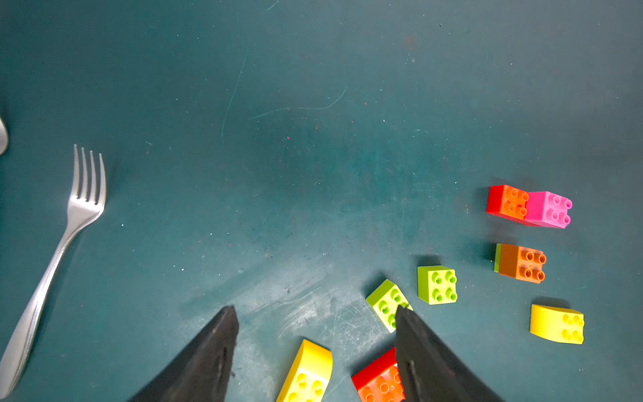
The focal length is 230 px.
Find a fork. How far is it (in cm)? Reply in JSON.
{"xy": [85, 208], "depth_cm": 19.1}
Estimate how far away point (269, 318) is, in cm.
21.6
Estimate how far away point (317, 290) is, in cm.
22.6
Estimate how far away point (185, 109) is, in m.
0.215
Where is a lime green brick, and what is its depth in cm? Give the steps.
Pixel: (387, 297)
Endpoints: (377, 315), (403, 295)
Span in pixels = √((403 - 377)² + (315 - 295)²) = 33 px
True span ≈ 3.2 cm
Distance = focal length · true span / span in pixels = 230 · 3.2 / 33 = 22.3 cm
